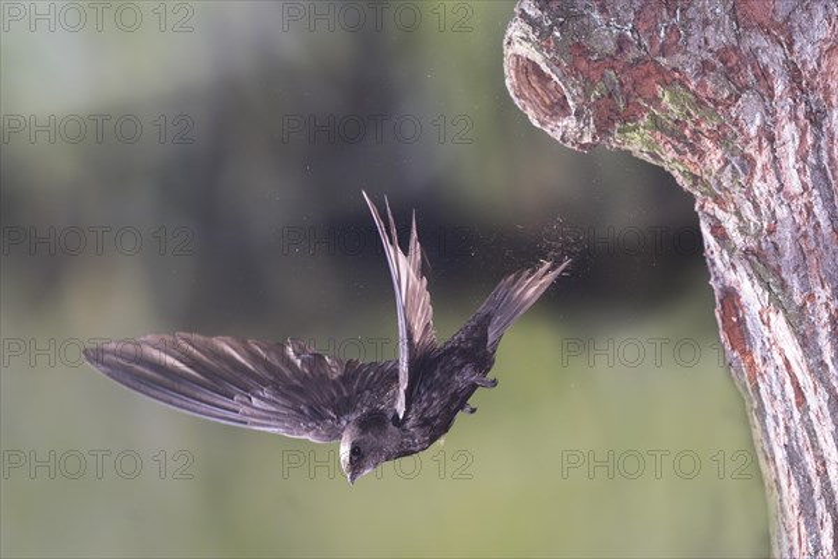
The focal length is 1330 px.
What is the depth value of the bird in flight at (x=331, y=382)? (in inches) 29.0 in.
